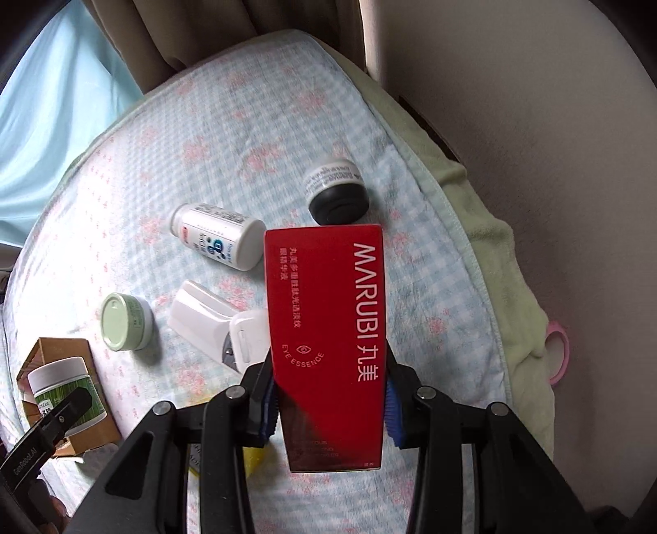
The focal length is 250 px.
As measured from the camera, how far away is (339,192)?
23.8 centimetres

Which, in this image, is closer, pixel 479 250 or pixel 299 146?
pixel 479 250

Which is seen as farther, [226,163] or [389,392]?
[226,163]

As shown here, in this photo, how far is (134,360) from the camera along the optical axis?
0.276 m

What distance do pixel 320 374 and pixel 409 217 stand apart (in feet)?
0.729

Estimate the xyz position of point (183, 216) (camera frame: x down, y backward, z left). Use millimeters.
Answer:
(-76, -261, 173)

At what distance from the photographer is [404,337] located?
0.242 meters

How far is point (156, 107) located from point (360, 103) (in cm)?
47.8

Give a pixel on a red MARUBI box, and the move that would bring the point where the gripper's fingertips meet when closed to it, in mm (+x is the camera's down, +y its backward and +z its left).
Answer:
[329, 329], offset (-19, 44, 1)

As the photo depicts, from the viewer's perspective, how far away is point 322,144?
293mm

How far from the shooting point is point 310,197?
0.248 metres

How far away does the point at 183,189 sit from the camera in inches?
12.13

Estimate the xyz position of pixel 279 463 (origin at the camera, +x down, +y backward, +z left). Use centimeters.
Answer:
(21.6, -23.2, 5.6)

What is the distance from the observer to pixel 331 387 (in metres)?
0.086

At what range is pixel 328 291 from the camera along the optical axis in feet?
0.278

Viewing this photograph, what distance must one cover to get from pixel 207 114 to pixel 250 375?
0.449 m

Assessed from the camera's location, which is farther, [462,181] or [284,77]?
[284,77]

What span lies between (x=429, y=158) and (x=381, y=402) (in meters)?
0.299
